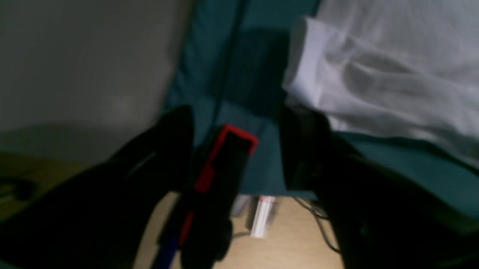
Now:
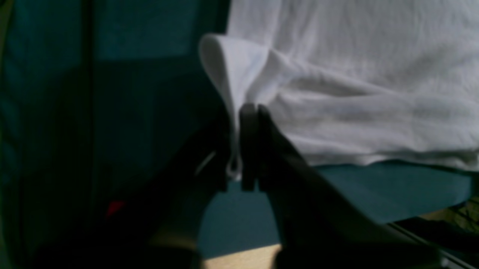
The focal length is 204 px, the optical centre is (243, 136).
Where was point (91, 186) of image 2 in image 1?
[216, 117]
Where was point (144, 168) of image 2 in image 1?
[248, 113]
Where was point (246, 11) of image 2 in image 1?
[328, 21]
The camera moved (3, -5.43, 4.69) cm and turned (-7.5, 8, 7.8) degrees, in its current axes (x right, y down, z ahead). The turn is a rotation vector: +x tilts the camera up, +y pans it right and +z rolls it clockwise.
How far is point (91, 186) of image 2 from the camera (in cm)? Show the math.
In image 1: (216, 117)
Lens distortion: small
Without the rotation = (216, 117) rotated by (7.5, -8, -7.8) degrees = (181, 95)
Disparity in y = 95 - 186 = -91 px
Pixels from centre = 95 - 136 = -41 px
Depth = (focal length · move down - pixels from centre · move ahead) / disparity = (204 · (-5.43) - (-41) · 4.69) / (-91) = (-1107.72 - (-192.29)) / (-91) = -915.43 / (-91) = 10.1 cm
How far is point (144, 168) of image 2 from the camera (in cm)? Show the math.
In image 1: (248, 113)
Lens distortion: small
Without the rotation = (248, 113) rotated by (7.5, -8, -7.8) degrees = (214, 87)
Disparity in y = 87 - 168 = -81 px
Pixels from centre = 87 - 136 = -49 px
Depth = (focal length · move down - pixels from centre · move ahead) / disparity = (204 · (-5.43) - (-49) · 4.69) / (-81) = (-1107.72 - (-229.81)) / (-81) = -877.91 / (-81) = 10.8 cm
